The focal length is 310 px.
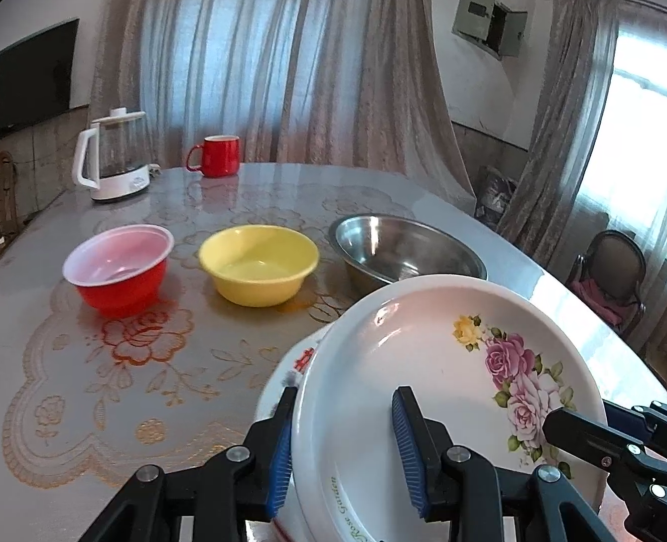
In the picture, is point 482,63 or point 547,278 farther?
point 482,63

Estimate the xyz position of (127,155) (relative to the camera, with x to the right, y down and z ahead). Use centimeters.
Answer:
(-39.7, -23.8, 47.2)

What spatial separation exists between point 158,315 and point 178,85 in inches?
66.67

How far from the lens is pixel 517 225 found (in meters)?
2.173

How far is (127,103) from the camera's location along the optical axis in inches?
49.99

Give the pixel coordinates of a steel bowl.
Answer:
[407,254]

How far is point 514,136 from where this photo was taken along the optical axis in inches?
90.99

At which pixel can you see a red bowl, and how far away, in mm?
(119, 269), 276 mm

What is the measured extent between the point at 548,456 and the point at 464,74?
8.864 feet

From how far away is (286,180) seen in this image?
660mm

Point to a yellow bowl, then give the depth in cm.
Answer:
(259, 264), 33.8 cm

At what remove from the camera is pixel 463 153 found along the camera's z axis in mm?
2394

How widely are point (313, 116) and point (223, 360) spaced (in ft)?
5.872

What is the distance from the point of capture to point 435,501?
0.055m

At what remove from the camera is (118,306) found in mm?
220

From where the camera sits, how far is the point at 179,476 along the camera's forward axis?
0.063 metres

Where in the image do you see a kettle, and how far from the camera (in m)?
[114,164], 0.456 m

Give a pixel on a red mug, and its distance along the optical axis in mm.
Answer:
(217, 156), 610 mm

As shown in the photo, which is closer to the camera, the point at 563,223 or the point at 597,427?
the point at 597,427

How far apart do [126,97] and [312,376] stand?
1941 millimetres

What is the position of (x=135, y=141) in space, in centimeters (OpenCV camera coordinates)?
(-38.5, -26.6, 47.4)

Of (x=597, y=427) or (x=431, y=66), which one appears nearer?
(x=597, y=427)
